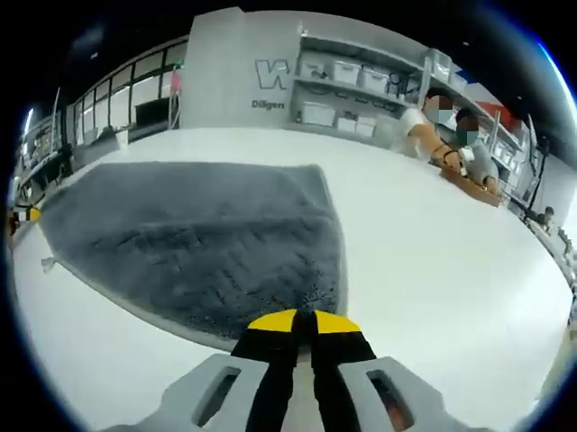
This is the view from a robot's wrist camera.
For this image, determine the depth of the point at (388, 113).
The point at (388, 113) is at a depth of 218.3cm.
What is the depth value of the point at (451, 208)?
Relative to the camera, the point at (451, 208) sits at a depth of 35.7cm.
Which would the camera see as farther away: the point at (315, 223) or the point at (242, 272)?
Checking the point at (315, 223) against the point at (242, 272), the farther from the camera turns out to be the point at (315, 223).
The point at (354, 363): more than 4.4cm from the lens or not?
Yes
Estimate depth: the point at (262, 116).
By my estimate, the point at (262, 116) is 233.8cm from the camera.
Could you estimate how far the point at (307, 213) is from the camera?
By my estimate, the point at (307, 213) is 21.4cm from the camera.
